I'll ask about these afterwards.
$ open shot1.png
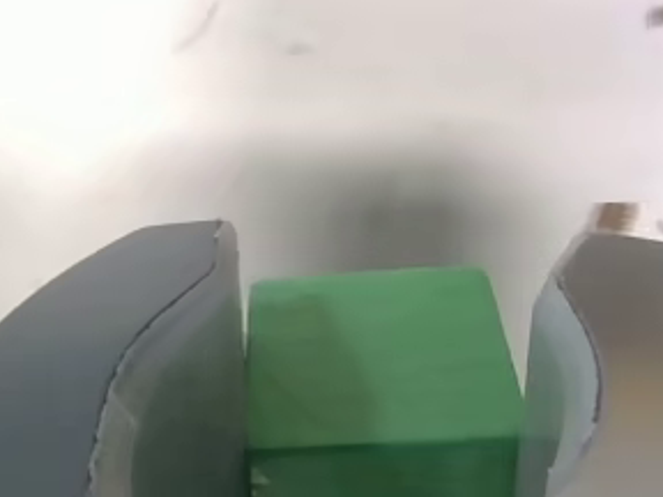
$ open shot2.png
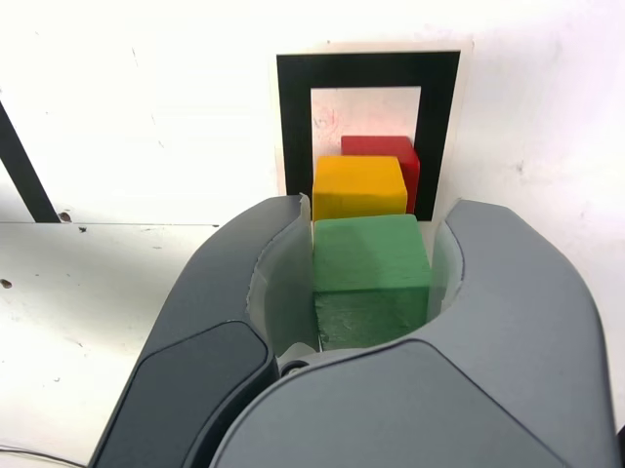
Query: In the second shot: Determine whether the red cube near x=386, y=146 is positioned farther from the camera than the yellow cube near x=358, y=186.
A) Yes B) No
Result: A
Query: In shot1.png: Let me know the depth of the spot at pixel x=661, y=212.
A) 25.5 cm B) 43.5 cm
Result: A
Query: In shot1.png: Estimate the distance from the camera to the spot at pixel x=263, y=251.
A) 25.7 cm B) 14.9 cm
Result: A
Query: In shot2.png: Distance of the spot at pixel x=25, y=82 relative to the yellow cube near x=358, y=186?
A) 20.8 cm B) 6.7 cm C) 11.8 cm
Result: A
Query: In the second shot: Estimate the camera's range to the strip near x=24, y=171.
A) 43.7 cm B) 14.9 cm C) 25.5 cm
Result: C
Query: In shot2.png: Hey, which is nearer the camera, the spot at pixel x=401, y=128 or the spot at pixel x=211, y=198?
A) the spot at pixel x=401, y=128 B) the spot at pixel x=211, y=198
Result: A
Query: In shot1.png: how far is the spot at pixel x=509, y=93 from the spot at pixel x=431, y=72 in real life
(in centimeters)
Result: 2.1 cm
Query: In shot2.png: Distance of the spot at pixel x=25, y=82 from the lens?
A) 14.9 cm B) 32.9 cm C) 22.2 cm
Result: C
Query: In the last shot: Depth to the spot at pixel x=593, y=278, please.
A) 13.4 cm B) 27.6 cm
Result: B
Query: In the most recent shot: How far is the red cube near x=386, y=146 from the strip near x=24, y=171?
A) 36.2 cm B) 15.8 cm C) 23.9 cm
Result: C
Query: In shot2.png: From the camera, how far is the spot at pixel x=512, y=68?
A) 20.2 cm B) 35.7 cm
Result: A
